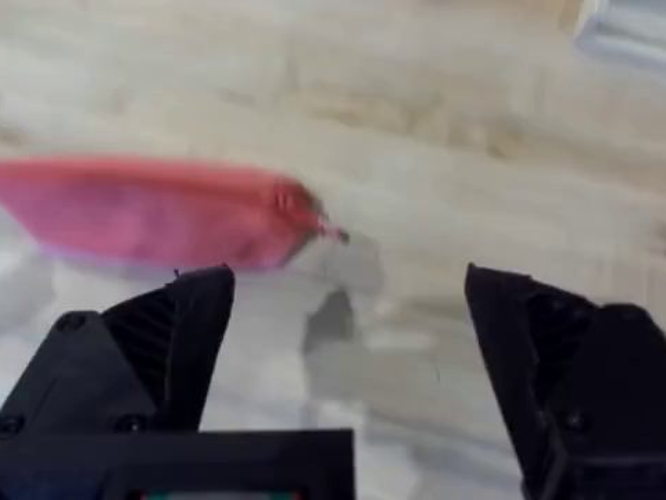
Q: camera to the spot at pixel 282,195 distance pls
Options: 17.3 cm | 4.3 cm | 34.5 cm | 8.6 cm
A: 34.5 cm
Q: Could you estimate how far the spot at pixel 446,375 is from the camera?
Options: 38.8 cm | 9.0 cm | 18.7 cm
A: 38.8 cm
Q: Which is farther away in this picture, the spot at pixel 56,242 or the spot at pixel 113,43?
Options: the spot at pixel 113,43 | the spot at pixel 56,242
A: the spot at pixel 113,43
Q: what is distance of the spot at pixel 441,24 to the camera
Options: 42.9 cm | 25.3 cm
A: 42.9 cm
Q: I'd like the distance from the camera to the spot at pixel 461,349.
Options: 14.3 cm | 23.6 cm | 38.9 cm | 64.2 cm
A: 38.9 cm
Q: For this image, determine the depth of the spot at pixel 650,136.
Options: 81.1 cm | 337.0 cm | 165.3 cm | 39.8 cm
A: 39.8 cm
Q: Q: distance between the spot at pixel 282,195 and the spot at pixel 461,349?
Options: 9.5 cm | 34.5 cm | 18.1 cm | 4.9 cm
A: 18.1 cm
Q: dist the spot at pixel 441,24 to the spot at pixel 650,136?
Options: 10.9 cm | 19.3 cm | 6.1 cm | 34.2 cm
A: 19.3 cm
